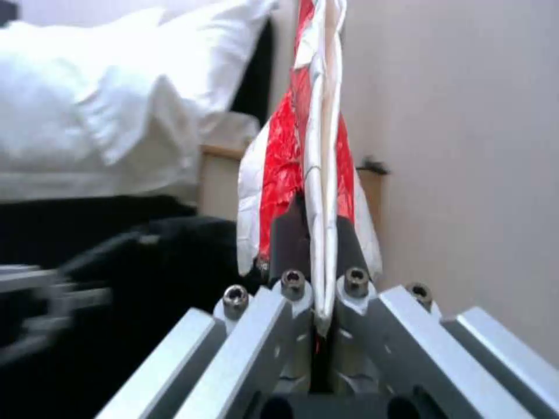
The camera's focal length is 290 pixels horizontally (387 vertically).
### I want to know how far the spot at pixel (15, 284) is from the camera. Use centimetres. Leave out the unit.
18.6

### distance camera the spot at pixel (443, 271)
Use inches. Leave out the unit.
30.2

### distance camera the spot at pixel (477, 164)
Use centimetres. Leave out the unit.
71.5

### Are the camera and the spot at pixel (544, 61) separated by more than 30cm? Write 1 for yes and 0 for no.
1

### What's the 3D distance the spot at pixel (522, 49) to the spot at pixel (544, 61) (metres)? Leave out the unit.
0.047

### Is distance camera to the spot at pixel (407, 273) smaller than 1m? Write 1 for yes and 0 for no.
1

